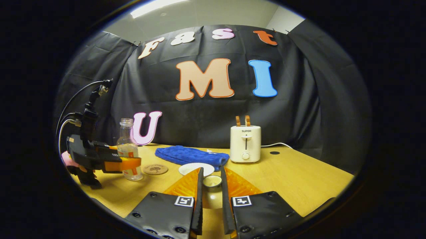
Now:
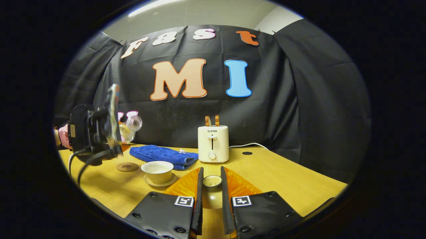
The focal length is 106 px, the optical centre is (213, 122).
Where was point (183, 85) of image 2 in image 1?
[209, 85]
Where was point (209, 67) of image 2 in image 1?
[234, 67]
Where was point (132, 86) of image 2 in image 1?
[154, 86]
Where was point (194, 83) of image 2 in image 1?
[221, 82]
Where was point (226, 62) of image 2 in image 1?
[250, 62]
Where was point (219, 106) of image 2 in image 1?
[247, 106]
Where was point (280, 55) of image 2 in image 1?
[299, 55]
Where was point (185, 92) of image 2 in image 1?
[212, 92]
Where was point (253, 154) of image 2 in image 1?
[280, 153]
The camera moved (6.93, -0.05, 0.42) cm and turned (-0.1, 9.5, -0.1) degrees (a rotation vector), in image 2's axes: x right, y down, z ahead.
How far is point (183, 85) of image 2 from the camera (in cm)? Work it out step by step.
Match in image 1: (209, 85)
Lens distortion: too large to triangulate
Depth by eye ≈ 67.2 cm
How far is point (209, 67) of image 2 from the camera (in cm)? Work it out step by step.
Match in image 1: (234, 67)
Lens distortion: too large to triangulate
Depth by eye ≈ 67.2 cm
